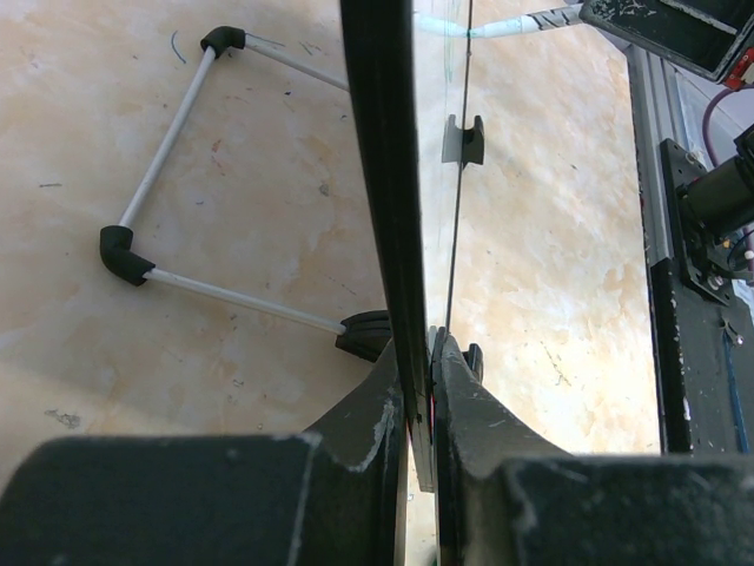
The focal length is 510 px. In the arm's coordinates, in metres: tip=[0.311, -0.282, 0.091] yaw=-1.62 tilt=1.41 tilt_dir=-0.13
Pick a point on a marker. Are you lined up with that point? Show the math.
Marker: pixel (523, 22)
Where the gripper would land if it went straight down: (326, 418)
Error right in the picture ≈ 0.066 m
Error up in the picture ≈ 0.211 m
Picture right, in the arm's axes = (cos(yaw), sin(yaw)) = (cos(-1.62), sin(-1.62)) = (-0.049, -0.999)
Picture up, in the arm's axes = (-sin(yaw), cos(yaw)) = (0.999, -0.049)
Move = error right × picture right + error up × picture up = 0.066 × (-0.049, -0.999) + 0.211 × (0.999, -0.049) = (0.208, -0.076) m
Goal = tip + move = (0.311, -0.282) + (0.208, -0.076) = (0.519, -0.358) m
Length of the move = √(0.208² + (-0.076)²) = 0.221 m
Lined up (within 0.02 m)? 0.221 ≥ 0.02, so no
